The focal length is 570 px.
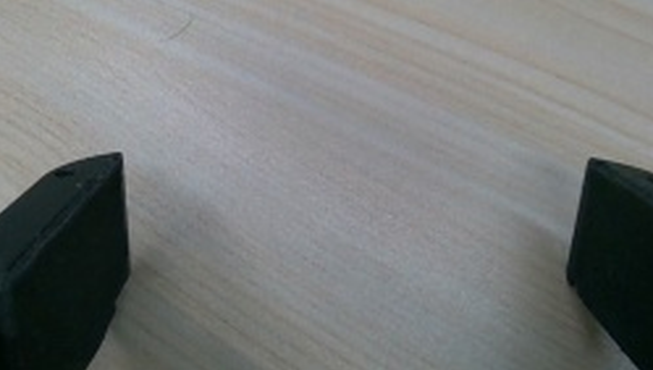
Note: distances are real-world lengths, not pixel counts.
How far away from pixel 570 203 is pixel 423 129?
0.103 ft

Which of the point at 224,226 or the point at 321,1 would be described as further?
the point at 321,1

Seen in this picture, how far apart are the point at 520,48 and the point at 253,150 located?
0.07m

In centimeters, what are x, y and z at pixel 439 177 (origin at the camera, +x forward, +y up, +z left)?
(11.4, 0.2, -2.2)

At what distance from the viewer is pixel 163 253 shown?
0.344 ft

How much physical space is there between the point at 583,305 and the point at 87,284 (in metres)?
0.08

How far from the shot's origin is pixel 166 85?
0.12 m

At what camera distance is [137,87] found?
119 mm

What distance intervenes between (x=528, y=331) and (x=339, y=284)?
3.4cm

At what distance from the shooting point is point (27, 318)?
5.8 cm

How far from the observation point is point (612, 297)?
3.31 inches

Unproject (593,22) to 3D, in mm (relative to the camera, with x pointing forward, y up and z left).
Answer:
(133, 38, -62)

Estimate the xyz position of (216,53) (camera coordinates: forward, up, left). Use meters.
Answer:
(0.124, 0.029, 0.025)

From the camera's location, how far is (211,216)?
108 mm

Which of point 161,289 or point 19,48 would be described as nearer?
point 161,289

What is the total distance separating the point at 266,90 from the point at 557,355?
74mm

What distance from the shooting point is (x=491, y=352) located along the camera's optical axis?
0.331 feet

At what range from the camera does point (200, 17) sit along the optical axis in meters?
0.13

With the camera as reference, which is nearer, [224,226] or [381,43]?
[224,226]

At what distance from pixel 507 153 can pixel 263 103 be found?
51mm

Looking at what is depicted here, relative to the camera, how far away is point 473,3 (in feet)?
0.44
